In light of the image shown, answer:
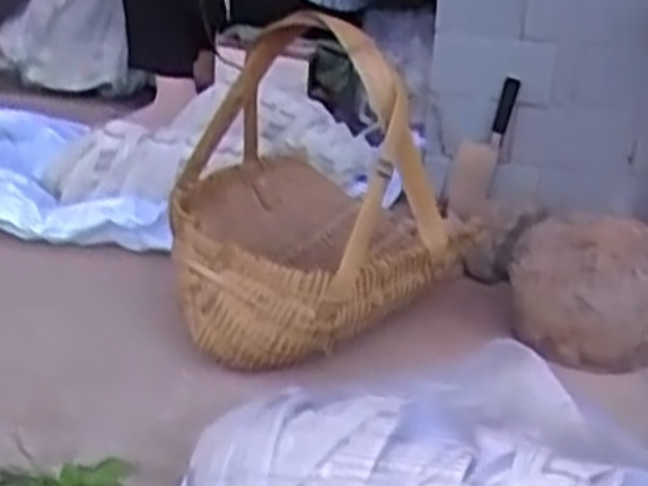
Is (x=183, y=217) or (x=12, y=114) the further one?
(x=12, y=114)

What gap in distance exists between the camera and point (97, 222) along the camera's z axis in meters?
1.649

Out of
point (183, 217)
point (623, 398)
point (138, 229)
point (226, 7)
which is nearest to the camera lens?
point (623, 398)

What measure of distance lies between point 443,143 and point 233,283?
2.065 feet

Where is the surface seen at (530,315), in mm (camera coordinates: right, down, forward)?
(289, 102, 1428)

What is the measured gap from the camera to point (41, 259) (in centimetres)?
167.5

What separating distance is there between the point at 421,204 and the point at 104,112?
1135mm

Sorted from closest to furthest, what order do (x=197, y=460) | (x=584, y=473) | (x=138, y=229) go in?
(x=584, y=473), (x=197, y=460), (x=138, y=229)

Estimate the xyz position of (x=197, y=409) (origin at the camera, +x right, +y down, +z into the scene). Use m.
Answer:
(-0.164, 0.218, 1.366)

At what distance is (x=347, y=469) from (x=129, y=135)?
0.980 metres

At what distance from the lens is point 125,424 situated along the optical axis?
4.221ft

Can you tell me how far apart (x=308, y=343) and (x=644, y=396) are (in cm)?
44.4

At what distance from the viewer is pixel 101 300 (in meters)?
1.647

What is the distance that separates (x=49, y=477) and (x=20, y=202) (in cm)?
59.3

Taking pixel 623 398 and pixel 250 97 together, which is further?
pixel 250 97

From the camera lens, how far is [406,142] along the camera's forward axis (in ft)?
4.069

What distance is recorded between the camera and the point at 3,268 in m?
1.665

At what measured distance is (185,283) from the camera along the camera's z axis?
1.396m

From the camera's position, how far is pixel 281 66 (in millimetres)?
1892

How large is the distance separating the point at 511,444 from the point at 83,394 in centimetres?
67.7

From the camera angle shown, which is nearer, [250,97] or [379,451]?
[379,451]

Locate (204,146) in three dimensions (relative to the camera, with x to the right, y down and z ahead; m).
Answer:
(-0.176, -0.143, 1.548)

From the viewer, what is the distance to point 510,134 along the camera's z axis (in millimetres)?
1855
